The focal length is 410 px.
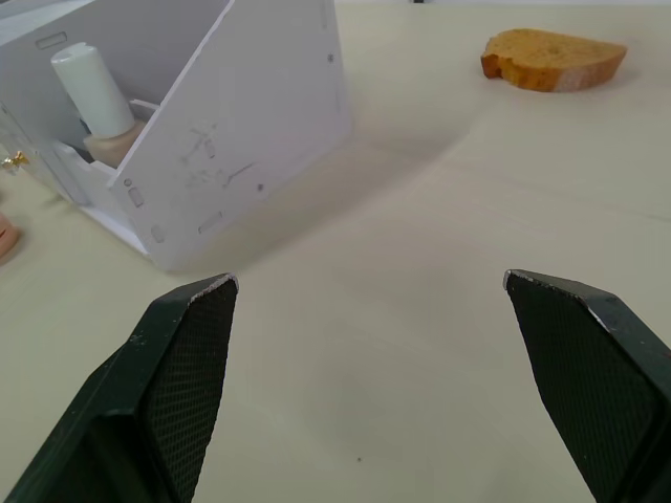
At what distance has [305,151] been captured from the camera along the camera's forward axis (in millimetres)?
310

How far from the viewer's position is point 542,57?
1.117 feet

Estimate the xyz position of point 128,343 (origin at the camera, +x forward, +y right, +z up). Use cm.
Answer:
(6.3, -3.3, -1.5)

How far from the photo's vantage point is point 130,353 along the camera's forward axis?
62 mm

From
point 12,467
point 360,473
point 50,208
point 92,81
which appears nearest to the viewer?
point 360,473

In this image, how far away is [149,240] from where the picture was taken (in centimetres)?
23.6

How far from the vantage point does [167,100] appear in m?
0.22

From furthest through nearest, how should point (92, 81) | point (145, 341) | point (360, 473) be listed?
1. point (92, 81)
2. point (360, 473)
3. point (145, 341)

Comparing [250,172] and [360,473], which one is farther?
[250,172]

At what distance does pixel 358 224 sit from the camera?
0.25 metres

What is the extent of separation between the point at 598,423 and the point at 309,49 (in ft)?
0.89

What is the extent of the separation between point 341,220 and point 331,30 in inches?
5.34

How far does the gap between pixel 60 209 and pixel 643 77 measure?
478 millimetres

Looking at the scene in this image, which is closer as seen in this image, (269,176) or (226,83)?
(226,83)

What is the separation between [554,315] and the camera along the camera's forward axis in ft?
0.26

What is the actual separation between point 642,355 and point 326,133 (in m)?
0.28

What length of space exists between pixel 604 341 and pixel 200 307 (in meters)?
0.07

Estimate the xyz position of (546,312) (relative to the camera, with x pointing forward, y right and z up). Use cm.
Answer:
(8.4, 4.2, -1.3)

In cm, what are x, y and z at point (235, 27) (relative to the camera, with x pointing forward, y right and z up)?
(22.8, -5.8, 12.3)

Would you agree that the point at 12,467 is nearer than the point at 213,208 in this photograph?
Yes

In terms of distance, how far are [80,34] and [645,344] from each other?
0.33 meters

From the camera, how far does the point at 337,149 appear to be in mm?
326

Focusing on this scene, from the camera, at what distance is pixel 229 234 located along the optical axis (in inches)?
10.58
